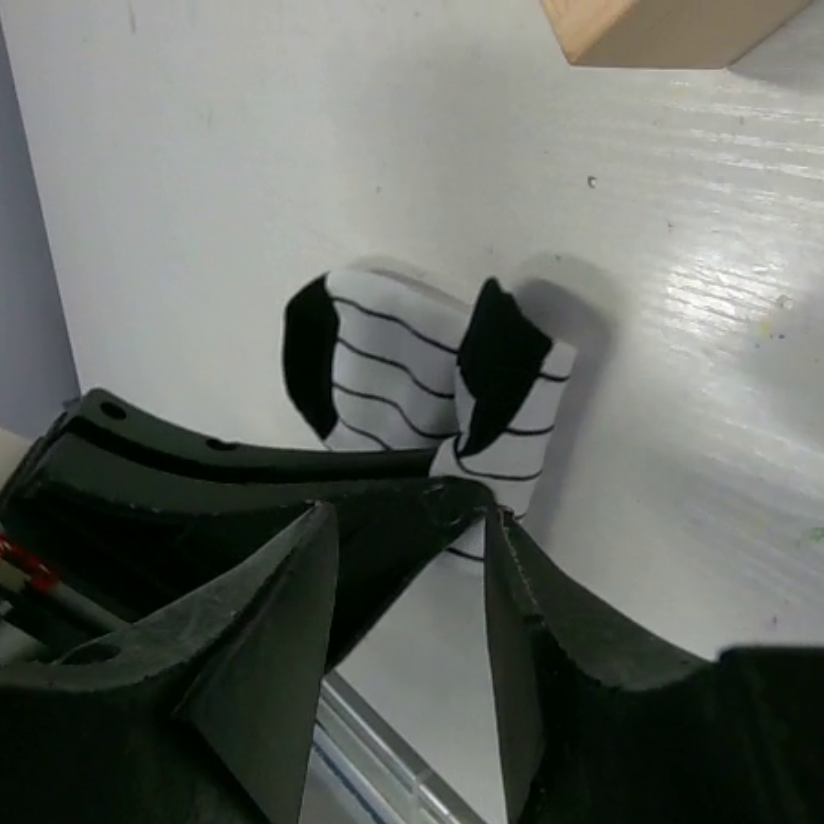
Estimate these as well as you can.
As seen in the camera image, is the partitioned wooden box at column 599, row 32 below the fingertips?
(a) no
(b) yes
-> (a) no
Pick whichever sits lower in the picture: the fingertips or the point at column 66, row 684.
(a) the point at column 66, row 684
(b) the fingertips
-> (a) the point at column 66, row 684
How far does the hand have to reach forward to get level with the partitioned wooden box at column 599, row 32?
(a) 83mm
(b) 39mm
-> (b) 39mm
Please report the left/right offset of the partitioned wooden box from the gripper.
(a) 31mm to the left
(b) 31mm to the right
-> (b) 31mm to the right
